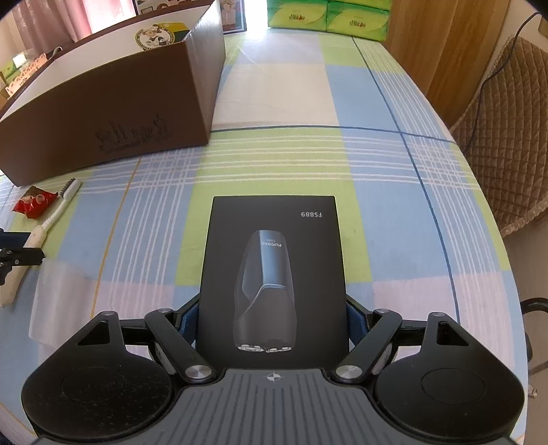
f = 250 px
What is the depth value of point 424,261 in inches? 7.2 inches
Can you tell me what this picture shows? A dark square box with a picture of a rounded device on top sits on a striped tablecloth, with a brown box, a small red packet and green packages behind it and black gripper parts in the foreground.
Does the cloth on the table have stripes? Yes, the tablecloth is striped.
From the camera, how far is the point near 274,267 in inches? 4.7 inches
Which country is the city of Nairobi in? Nairobi is in Kenya.
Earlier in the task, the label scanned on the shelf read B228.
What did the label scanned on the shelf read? The label read B228.
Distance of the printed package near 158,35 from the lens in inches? 10.6 inches
